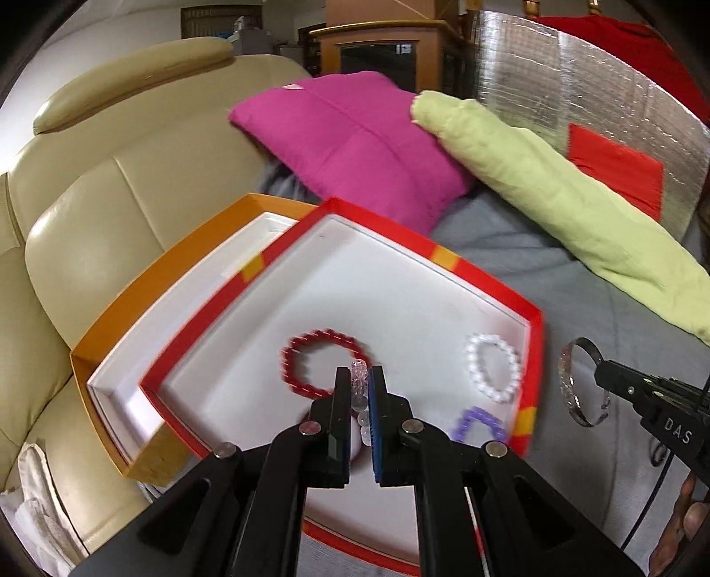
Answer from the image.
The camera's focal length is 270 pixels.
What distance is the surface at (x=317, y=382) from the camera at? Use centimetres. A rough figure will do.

approximately 19 cm

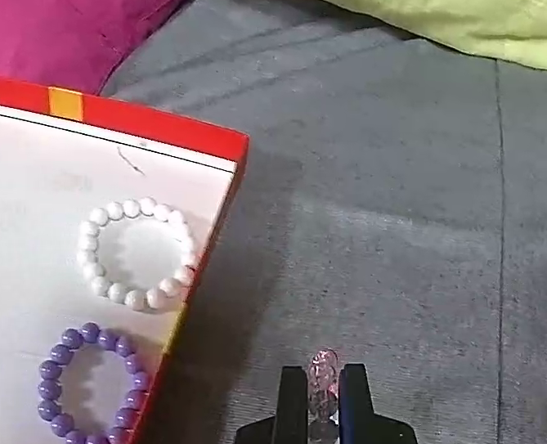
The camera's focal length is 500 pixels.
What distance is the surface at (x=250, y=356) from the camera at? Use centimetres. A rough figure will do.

approximately 22 cm

